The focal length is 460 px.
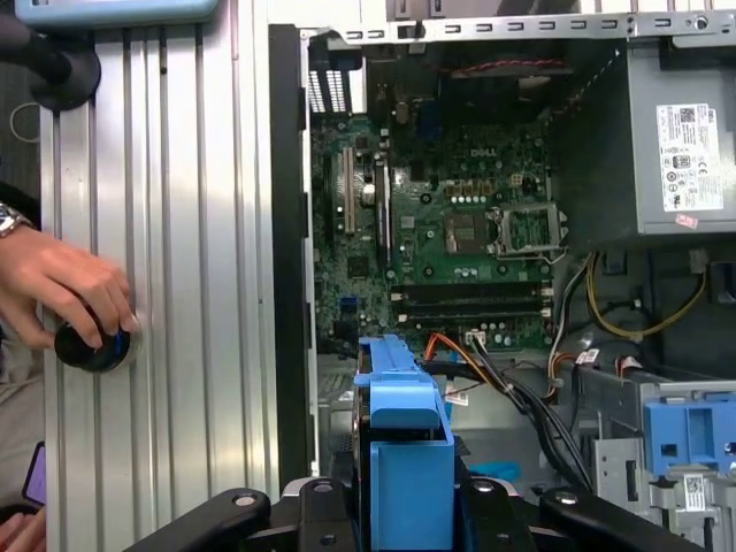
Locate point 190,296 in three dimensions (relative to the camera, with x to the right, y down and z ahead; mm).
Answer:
(-187, 16, 486)

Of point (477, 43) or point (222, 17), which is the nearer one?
point (477, 43)

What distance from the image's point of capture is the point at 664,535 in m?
0.09

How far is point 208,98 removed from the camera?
495 mm

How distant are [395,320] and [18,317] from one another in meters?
0.36

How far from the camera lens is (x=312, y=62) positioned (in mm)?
345

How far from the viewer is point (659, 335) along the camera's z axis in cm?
43.7

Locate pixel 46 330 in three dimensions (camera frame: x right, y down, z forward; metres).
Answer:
(-0.314, 0.049, 0.444)

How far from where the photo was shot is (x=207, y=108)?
49.5cm

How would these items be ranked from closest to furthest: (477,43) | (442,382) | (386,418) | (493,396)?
(386,418) < (477,43) < (442,382) < (493,396)

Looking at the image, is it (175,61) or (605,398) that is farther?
(175,61)

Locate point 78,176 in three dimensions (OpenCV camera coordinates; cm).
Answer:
(-31.2, -11.4, 49.3)

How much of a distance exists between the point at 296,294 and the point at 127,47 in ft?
1.30

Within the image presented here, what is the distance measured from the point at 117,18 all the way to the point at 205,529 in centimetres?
54.6

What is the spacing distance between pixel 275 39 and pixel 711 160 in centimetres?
32.0

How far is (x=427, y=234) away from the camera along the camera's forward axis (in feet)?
1.51

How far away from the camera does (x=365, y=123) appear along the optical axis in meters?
0.47

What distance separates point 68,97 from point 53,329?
0.827 feet

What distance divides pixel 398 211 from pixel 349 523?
15.40 inches

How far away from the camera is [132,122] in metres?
0.49

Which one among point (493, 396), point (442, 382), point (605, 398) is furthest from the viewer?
point (493, 396)

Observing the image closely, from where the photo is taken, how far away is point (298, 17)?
0.50 metres
